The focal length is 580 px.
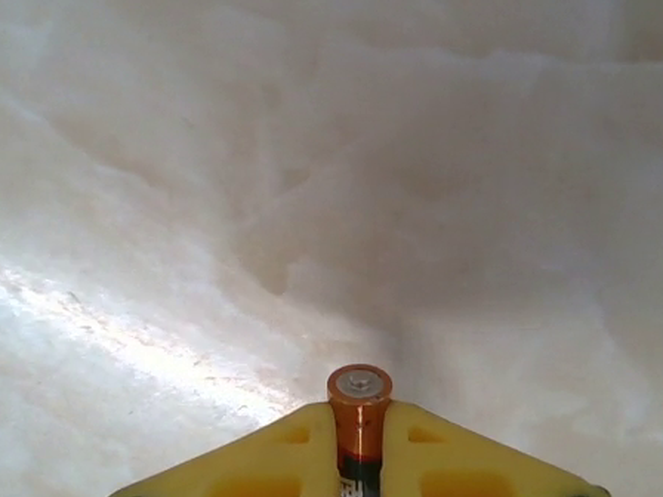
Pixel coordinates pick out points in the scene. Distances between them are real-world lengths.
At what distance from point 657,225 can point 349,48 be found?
0.066m

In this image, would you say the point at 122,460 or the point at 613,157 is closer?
the point at 613,157

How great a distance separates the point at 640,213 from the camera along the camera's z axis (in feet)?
0.345

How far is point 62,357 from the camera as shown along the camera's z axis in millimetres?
118

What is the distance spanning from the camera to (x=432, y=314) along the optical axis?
11.3 cm

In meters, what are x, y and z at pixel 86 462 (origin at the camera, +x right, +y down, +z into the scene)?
(-0.052, 0.045, 0.127)

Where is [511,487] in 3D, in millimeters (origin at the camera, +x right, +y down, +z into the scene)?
(21, 28, 69)

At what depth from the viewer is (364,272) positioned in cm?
11.0

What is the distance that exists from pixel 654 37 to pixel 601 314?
0.052 m

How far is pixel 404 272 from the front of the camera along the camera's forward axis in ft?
0.362

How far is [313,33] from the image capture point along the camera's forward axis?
0.313 ft

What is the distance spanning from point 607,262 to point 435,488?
0.197ft

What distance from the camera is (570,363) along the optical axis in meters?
0.116

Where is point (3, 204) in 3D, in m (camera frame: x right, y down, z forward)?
(-0.060, -0.008, 0.107)

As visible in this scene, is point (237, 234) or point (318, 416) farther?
point (237, 234)

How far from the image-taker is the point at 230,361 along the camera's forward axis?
11.8 cm

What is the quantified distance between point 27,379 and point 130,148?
0.176 ft

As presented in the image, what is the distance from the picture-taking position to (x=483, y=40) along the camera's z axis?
0.095m

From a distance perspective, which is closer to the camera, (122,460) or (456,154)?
(456,154)

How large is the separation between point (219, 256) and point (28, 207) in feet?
0.117

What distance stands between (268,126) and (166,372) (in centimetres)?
5.4
